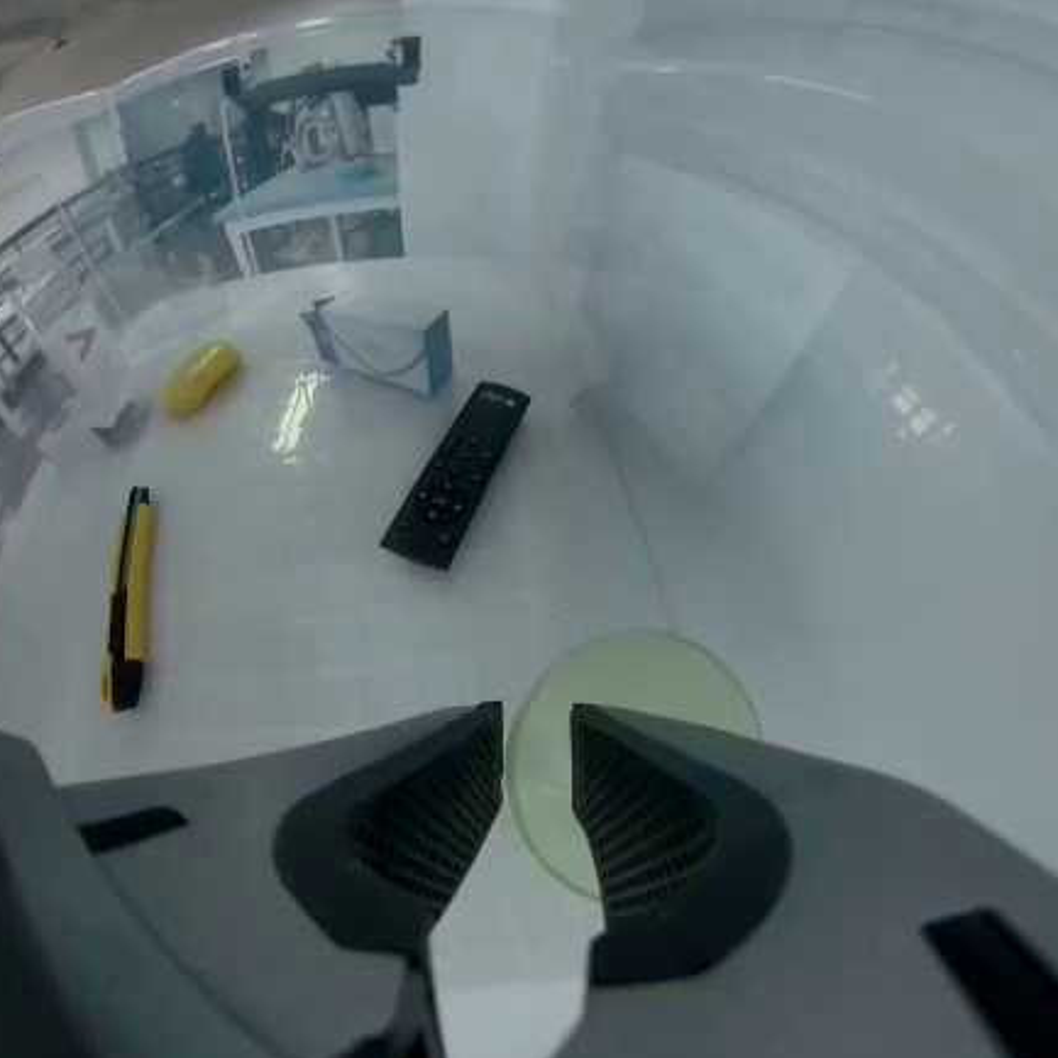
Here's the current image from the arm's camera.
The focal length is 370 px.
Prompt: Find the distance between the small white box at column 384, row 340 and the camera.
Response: About 24.5 cm

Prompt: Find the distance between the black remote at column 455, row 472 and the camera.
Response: About 22.9 cm

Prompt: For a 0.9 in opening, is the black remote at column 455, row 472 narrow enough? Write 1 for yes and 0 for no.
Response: 0

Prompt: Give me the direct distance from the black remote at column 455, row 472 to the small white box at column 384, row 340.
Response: About 12.3 cm

